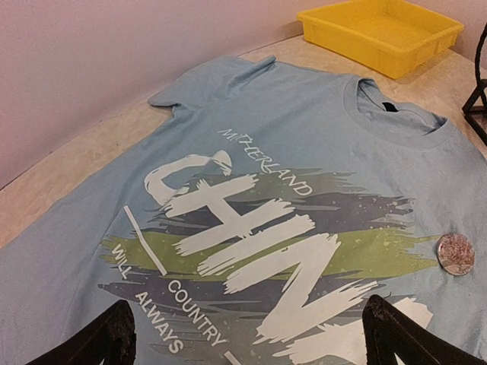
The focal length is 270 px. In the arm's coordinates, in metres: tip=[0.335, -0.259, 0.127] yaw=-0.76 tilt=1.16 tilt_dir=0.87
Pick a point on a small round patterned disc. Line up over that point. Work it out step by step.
Small round patterned disc: pixel (455, 250)
Where the gripper would land: (268, 343)
Offset right in the image ≈ 0.179 m
Offset up in the image ≈ 0.049 m
Image right, in the arm's axes = (cos(yaw), sin(yaw)) = (cos(-0.76), sin(-0.76)) = (0.725, -0.689)
Image up, in the arm's axes = (-sin(yaw), cos(yaw)) = (0.689, 0.725)
Move = offset right · image right + offset up · image up = 0.179 · (0.725, -0.689) + 0.049 · (0.689, 0.725) = (0.164, -0.088) m
Target = tip + move = (0.335, -0.259) + (0.164, -0.088) = (0.499, -0.347) m
Distance to move = √(0.164² + (-0.088)²) = 0.186 m
Already lined up (within 0.02 m)? 0.186 ≥ 0.02, so no
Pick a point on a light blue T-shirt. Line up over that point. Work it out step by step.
Light blue T-shirt: pixel (294, 193)
Where the gripper would land: (268, 343)
Offset right in the image ≈ 0.034 m
Offset up in the image ≈ 0.141 m
Image right, in the arm's axes = (cos(yaw), sin(yaw)) = (cos(-0.76), sin(-0.76)) = (0.725, -0.689)
Image up, in the arm's axes = (-sin(yaw), cos(yaw)) = (0.689, 0.725)
Move = offset right · image right + offset up · image up = 0.034 · (0.725, -0.689) + 0.141 · (0.689, 0.725) = (0.122, 0.079) m
Target = tip + move = (0.335, -0.259) + (0.122, 0.079) = (0.457, -0.180) m
Distance to move = √(0.122² + 0.079²) = 0.145 m
Already lined up (within 0.02 m)? 0.145 ≥ 0.02, so no
